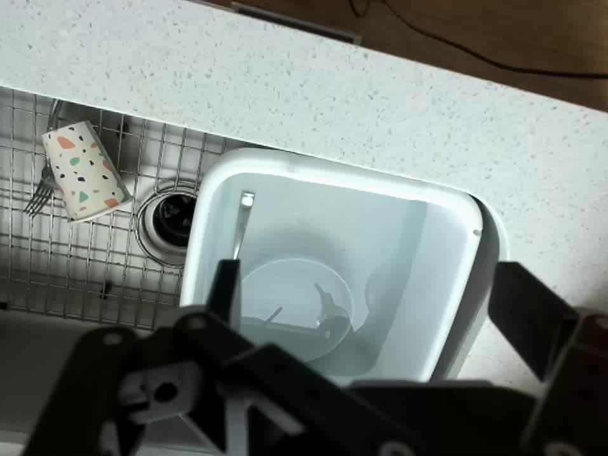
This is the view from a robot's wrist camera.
Question: Planning a pinch grasp: is the cup narrower than the 10cm finger gap?
A. Yes
B. No
Answer: A

Question: From this vantage point, how far off is the fork?
A. 64.9cm
B. 103.1cm
Answer: A

Question: Along its longest axis, how long is the cup?
A. 2.6cm
B. 1.2cm
C. 5.4cm
D. 11.3cm
Answer: D

